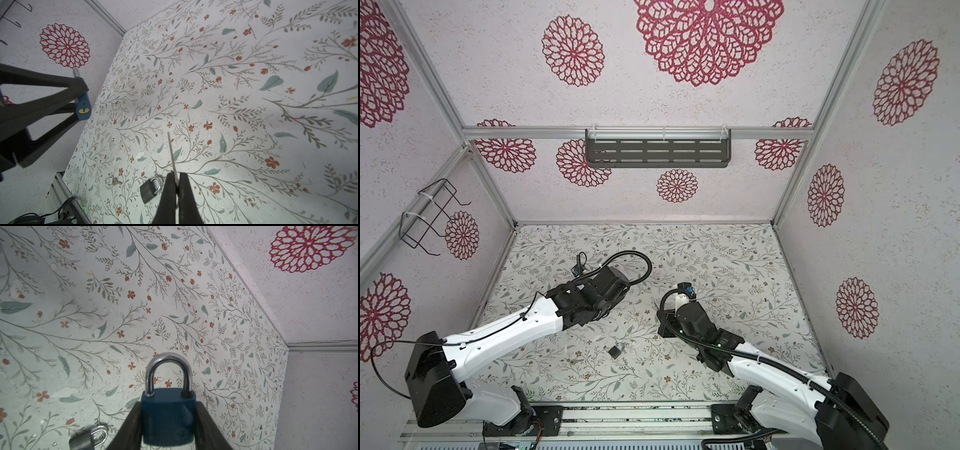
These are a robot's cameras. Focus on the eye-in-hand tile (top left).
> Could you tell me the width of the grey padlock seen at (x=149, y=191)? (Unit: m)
about 0.032 meters
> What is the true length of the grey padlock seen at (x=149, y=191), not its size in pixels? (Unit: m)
about 0.050 meters
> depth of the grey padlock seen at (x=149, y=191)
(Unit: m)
about 0.244 meters
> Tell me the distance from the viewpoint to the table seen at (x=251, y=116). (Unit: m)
about 0.202 meters
